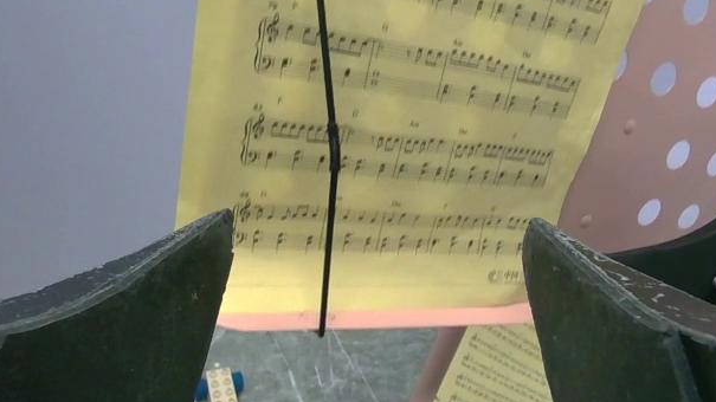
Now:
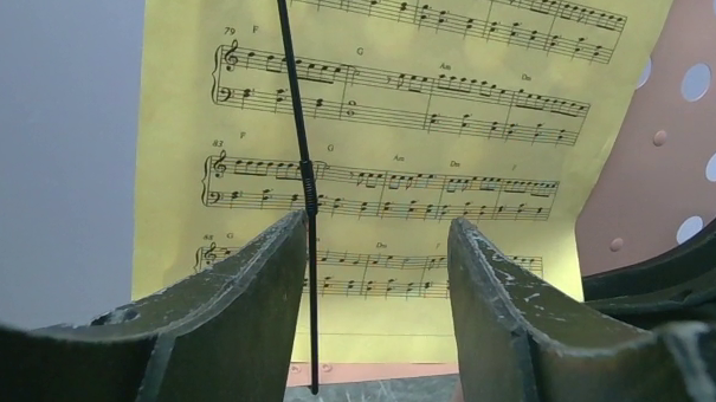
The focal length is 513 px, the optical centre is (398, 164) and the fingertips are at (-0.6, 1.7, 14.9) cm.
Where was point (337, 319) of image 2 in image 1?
[351, 273]
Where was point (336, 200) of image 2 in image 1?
[357, 161]
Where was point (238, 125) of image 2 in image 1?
[276, 91]
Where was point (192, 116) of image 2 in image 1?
[236, 82]
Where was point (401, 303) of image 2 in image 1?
[410, 258]
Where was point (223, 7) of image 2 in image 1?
out of view
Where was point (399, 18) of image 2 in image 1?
out of view
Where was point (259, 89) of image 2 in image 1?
[296, 58]
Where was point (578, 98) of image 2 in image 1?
[570, 75]
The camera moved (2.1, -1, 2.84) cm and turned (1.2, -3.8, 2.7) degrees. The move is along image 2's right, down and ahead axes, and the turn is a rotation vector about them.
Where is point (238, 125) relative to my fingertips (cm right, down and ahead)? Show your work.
In image 1: (276, 91)
Lens distortion: small
Without the rotation = (276, 91) rotated by (-1.2, 3.8, -2.7) degrees = (309, 108)
Parallax in x = 309 − 238 = 71 px
Pixels from centre = 309 − 398 = -89 px
Depth = (focal length × move right − pixels from centre × move ahead) / parallax = (513 × 2.1 − (-89) × 2.84) / 71 = (1077.3 − (-252.76)) / 71 = 1330.06 / 71 = 18.7 cm
Right of the camera = (x − centre x) × depth / focal length = (238 − 398) × 18.7 / 513 = -5.8 cm
Down from the camera = (y − centre y) × depth / focal length = (125 − 164) × 18.7 / 513 = -1.4 cm
Offset = (right, down, depth) − fingertips = (-5.8, -1.4, 18.7) − (-0.6, 1.7, 14.9) = (-5.2, -3.1, 3.8) cm
Would closing now pinch that exact spot? no
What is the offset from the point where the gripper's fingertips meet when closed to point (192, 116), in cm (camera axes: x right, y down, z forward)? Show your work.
In image 1: (236, 82)
Lens distortion: small
Without the rotation = (236, 82) rotated by (-1.2, 3.8, -2.7) degrees = (270, 101)
Parallax in x = 270 − 192 = 78 px
Pixels from centre = 270 − 398 = -128 px
Depth = (focal length × move right − pixels from centre × move ahead) / parallax = (513 × 2.1 − (-128) × 2.84) / 78 = (1077.3 − (-363.52)) / 78 = 1440.82 / 78 = 18.5 cm
Right of the camera = (x − centre x) × depth / focal length = (192 − 398) × 18.5 / 513 = -7.4 cm
Down from the camera = (y − centre y) × depth / focal length = (116 − 164) × 18.5 / 513 = -1.7 cm
Offset = (right, down, depth) − fingertips = (-7.4, -1.7, 18.5) − (-0.6, 1.7, 14.9) = (-6.8, -3.4, 3.6) cm
Would closing now pinch that exact spot? no
